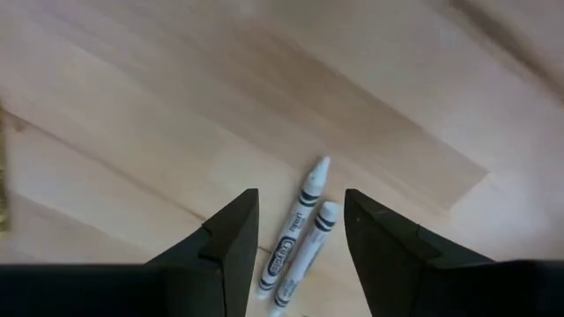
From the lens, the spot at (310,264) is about 5.9 inches away.
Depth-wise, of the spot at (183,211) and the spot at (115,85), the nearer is the spot at (115,85).
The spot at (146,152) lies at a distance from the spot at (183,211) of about 1.4 inches.
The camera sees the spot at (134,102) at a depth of 4.7 inches.
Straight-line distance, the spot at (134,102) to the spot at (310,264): 4.5 inches.
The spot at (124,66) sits 4.4 inches from the camera.
